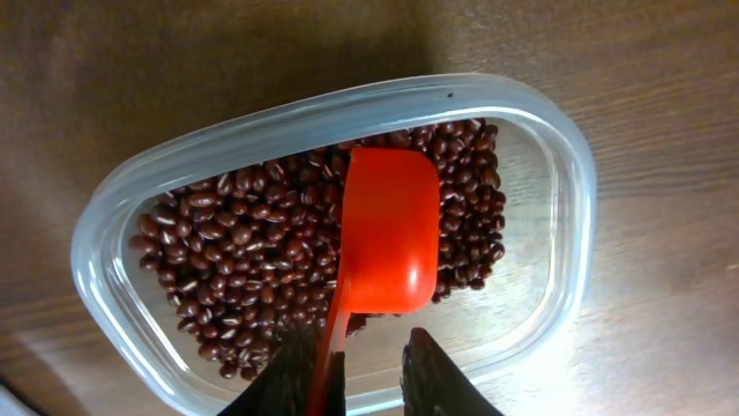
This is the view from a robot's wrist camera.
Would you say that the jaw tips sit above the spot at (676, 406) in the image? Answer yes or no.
Yes.
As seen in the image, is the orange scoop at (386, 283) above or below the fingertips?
Above.
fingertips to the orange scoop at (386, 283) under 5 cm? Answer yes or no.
Yes.
